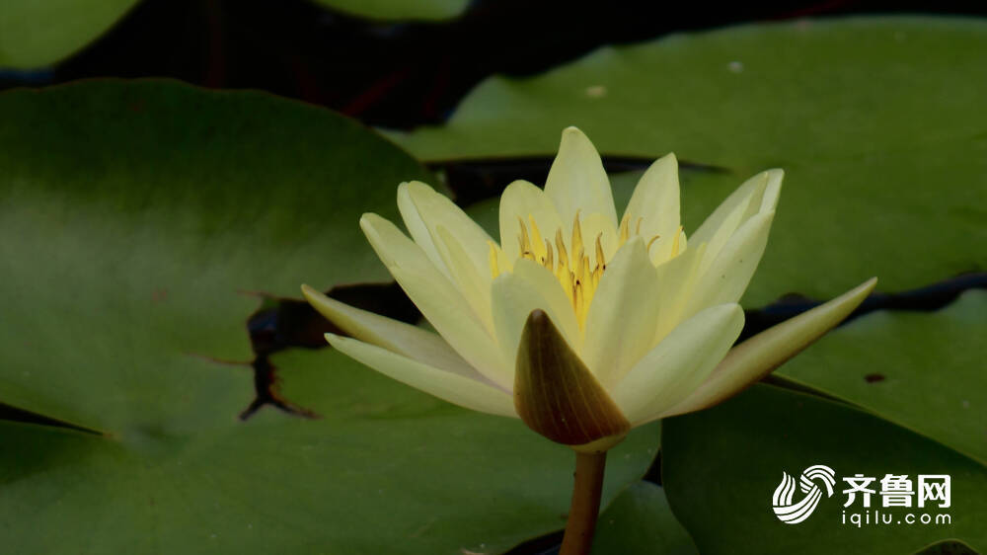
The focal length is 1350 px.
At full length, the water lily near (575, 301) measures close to 107 mm.
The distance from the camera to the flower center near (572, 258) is 271 mm.
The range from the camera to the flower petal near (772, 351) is 254 mm.
